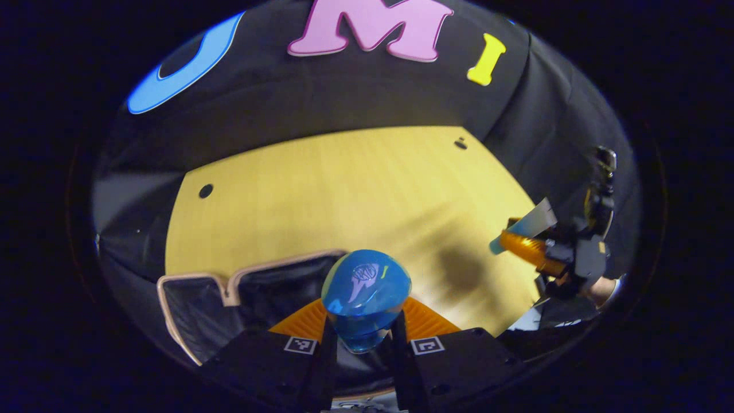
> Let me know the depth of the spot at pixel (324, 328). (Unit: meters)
0.081 m
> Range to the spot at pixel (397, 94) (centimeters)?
41.3 cm
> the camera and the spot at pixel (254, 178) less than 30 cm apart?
no
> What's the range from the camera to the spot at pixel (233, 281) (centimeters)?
23.0 cm
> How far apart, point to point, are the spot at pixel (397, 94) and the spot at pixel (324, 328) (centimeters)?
55.5 cm
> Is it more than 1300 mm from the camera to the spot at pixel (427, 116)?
no
